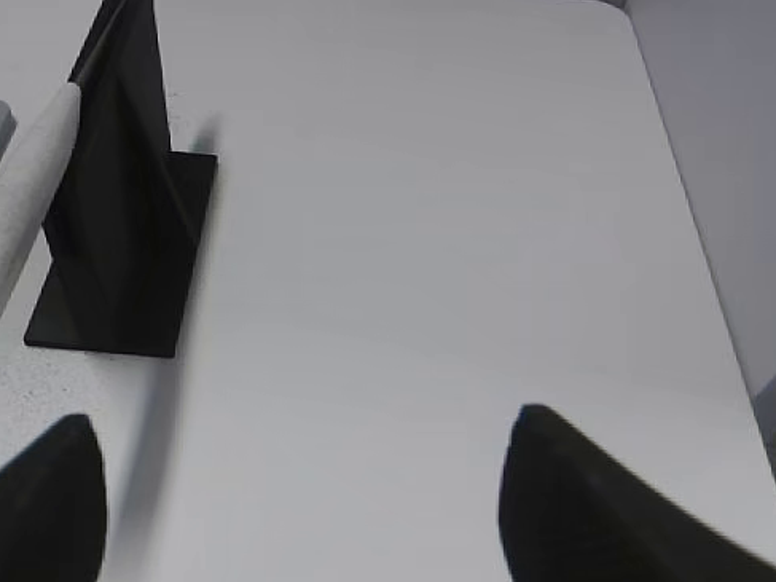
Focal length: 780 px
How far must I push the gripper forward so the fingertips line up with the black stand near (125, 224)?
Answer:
Around 28.5 cm forward.
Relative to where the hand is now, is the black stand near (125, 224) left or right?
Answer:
For the black stand near (125, 224), it's left.
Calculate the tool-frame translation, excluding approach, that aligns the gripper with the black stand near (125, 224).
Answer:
Move the gripper 8.9 cm left and 5.2 cm down.
